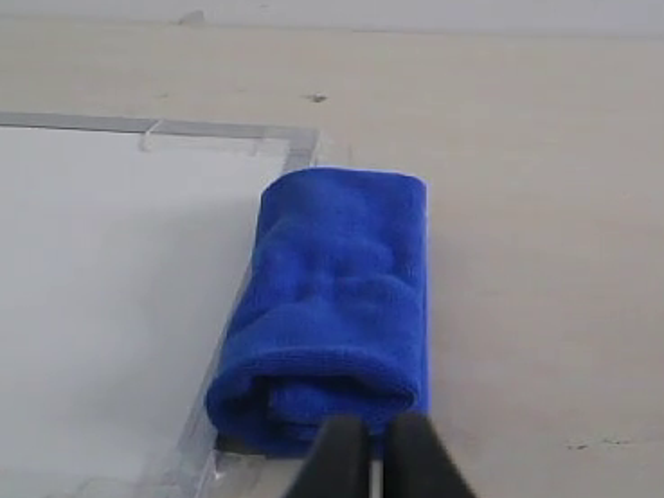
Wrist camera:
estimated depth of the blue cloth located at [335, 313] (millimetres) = 356
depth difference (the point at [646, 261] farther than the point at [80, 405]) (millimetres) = 59
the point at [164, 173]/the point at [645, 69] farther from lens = point at [645, 69]
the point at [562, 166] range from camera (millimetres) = 497
